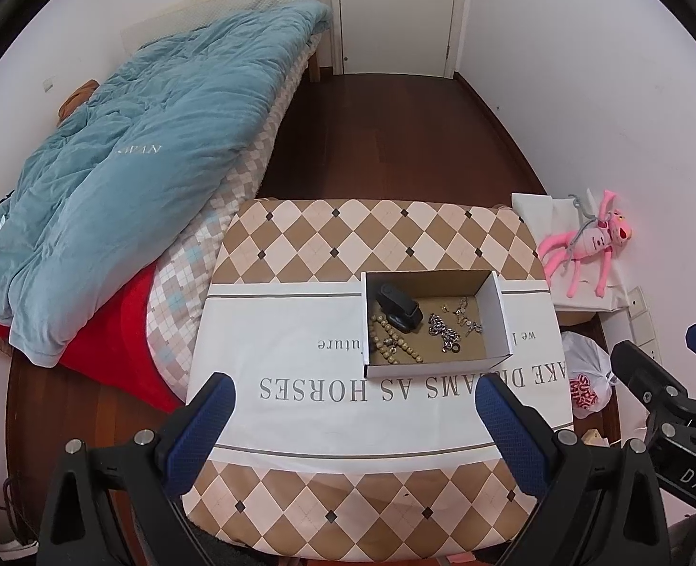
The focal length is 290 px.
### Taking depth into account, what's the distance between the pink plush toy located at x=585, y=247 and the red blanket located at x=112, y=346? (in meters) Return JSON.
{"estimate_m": 1.200}

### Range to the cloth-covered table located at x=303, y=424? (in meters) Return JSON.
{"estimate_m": 0.342}

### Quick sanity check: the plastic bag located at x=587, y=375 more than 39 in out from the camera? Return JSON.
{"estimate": false}

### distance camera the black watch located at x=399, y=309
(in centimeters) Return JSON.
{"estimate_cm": 37.1}

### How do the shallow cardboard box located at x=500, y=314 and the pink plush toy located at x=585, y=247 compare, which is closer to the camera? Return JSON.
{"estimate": "shallow cardboard box"}

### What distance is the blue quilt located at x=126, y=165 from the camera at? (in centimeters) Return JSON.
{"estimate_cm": 36.2}

